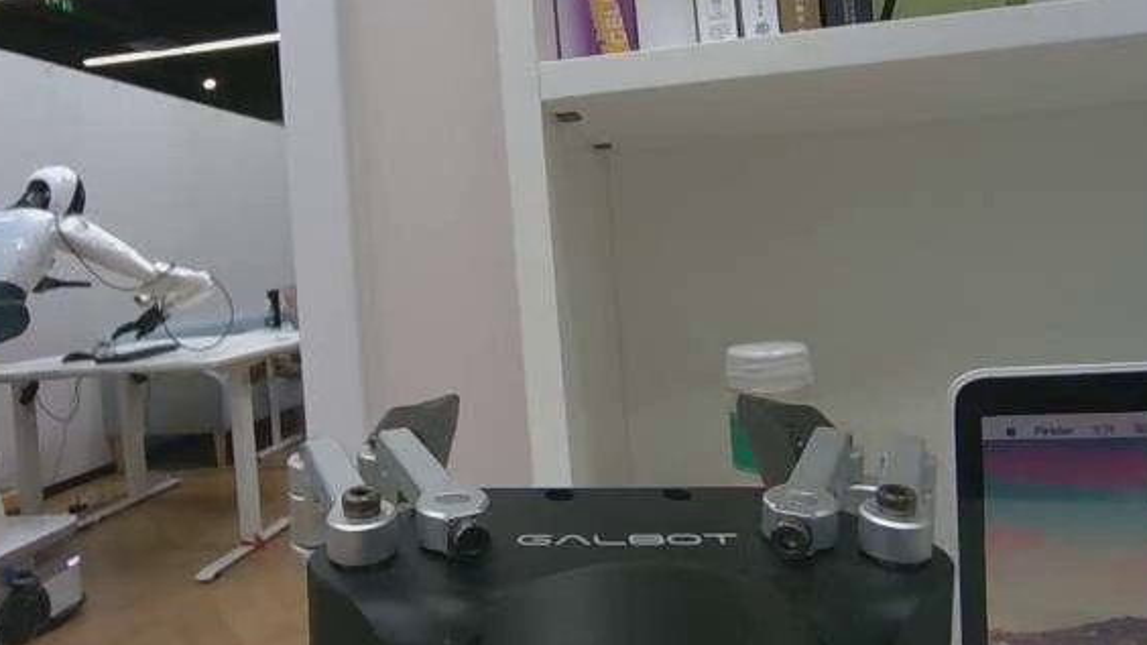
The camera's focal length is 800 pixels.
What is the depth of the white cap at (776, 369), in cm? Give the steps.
Actual size ≈ 4.0 cm
Opposite edges: (725, 369), (812, 369)
Size in pixels = 812 − 725 = 87 px
Distance from the camera = focal length × actual size ÷ size in pixels = 800 × 4.0 ÷ 87 = 36.8 cm
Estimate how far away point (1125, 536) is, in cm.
22.5
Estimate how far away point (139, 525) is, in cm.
333.8
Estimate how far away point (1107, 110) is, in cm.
54.1
